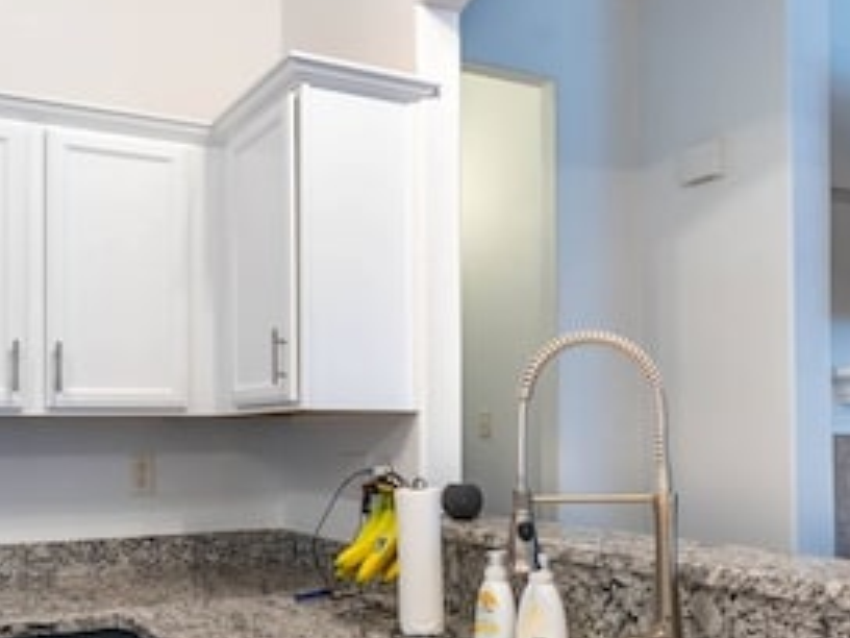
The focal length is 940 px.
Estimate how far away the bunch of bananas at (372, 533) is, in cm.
202.2
